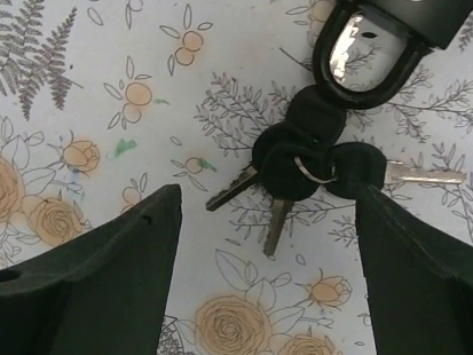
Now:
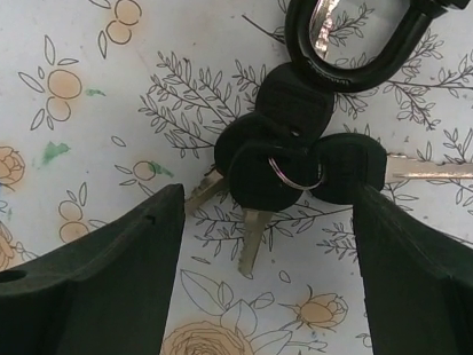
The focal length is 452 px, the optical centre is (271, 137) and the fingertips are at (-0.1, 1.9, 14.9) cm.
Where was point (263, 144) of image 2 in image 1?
[291, 145]
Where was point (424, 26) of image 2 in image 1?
[416, 61]
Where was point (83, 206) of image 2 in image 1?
[142, 192]
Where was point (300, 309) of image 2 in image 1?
[312, 289]
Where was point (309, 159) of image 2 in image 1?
[326, 161]
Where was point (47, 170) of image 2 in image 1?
[117, 161]
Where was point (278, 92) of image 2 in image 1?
[304, 106]
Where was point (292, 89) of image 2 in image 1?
[315, 105]
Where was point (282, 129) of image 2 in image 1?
[305, 135]
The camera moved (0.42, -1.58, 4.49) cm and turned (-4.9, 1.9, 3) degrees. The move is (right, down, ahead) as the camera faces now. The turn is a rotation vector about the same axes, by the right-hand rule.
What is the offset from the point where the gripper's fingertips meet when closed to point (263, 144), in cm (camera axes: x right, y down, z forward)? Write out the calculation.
In image 1: (291, 145)
Lens distortion: small
Corrected for the turn = (291, 145) rotated by (4.9, -1.9, -3) degrees = (275, 106)
Parallax in y = 106 − 144 = -38 px
Pixels from centre = 106 − 137 = -31 px
Depth = (focal length × move down − pixels from centre × move ahead) / parallax = (452 × (-1.58) − (-31) × 4.49) / (-38) = (-714.16 − (-139.19)) / (-38) = -574.97 / (-38) = 15.1 cm
Right of the camera = (x − centre x) × depth / focal length = (263 − 271) × 15.1 / 452 = -0.3 cm
Down from the camera = (y − centre y) × depth / focal length = (144 − 137) × 15.1 / 452 = 0.2 cm
Offset = (right, down, depth) − fingertips = (-0.3, 0.2, 15.1) − (-0.1, 1.9, 14.9) = (-0.2, -1.7, 0.2) cm
Is that point where the fingertips would close? maybe
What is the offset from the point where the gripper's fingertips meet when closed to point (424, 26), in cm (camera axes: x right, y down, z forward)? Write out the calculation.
In image 1: (416, 61)
Lens distortion: small
Corrected for the turn = (416, 61) rotated by (4.9, -1.9, -3) degrees = (397, 14)
Parallax in x = 397 − 424 = -27 px
Pixels from centre = 397 − 271 = 126 px
Depth = (focal length × move right − pixels from centre × move ahead) / parallax = (452 × 0.42 − 126 × 4.49) / (-27) = (189.84 − 565.74) / (-27) = -375.9 / (-27) = 13.9 cm
Right of the camera = (x − centre x) × depth / focal length = (424 − 271) × 13.9 / 452 = 4.7 cm
Down from the camera = (y − centre y) × depth / focal length = (26 − 137) × 13.9 / 452 = -3.4 cm
Offset = (right, down, depth) − fingertips = (4.7, -3.4, 13.9) − (-0.1, 1.9, 14.9) = (4.8, -5.3, -1.0) cm
Is that point where the fingertips would close? no
